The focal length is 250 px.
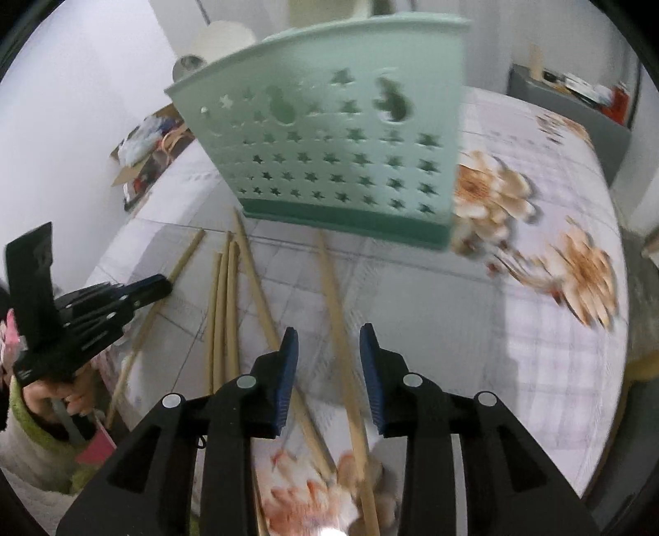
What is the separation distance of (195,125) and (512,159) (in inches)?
11.41

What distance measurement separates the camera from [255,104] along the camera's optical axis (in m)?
0.114

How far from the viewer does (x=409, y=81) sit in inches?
3.02

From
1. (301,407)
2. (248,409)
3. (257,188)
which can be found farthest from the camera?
(257,188)

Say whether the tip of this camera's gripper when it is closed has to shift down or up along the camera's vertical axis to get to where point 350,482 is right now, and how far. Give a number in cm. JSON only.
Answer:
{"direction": "down", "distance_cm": 7.9}

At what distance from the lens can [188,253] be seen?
9.00 inches

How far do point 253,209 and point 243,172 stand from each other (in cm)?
4.5

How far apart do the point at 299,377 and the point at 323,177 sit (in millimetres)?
124

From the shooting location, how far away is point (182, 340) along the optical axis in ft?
0.583

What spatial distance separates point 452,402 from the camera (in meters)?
0.066

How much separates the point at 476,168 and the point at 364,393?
0.214 metres

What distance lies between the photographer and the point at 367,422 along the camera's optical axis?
0.398ft

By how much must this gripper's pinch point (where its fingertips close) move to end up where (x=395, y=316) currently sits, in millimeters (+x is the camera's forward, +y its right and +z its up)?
(20, 41, 9)

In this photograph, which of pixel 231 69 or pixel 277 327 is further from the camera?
pixel 277 327

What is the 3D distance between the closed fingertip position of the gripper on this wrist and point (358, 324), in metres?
0.030

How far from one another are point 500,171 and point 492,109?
16.2 centimetres

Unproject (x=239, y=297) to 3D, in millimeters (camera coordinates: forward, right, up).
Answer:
(185, -66, -19)

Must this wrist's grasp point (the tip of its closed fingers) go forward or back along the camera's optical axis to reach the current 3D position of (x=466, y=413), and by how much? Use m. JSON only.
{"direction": "back", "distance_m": 0.067}

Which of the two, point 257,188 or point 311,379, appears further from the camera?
point 257,188

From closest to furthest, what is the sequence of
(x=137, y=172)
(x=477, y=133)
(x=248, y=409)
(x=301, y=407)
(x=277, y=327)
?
(x=248, y=409) < (x=301, y=407) < (x=277, y=327) < (x=477, y=133) < (x=137, y=172)

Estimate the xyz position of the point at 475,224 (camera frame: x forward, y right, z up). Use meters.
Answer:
(0.166, 0.113, 0.037)

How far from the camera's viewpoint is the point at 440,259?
160mm

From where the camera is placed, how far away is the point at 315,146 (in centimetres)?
13.1

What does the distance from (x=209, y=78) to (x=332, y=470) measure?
23.2 cm

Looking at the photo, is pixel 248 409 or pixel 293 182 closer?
pixel 248 409

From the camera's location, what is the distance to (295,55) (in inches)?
3.19

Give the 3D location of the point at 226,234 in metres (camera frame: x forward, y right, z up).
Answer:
(0.225, -0.095, 0.036)
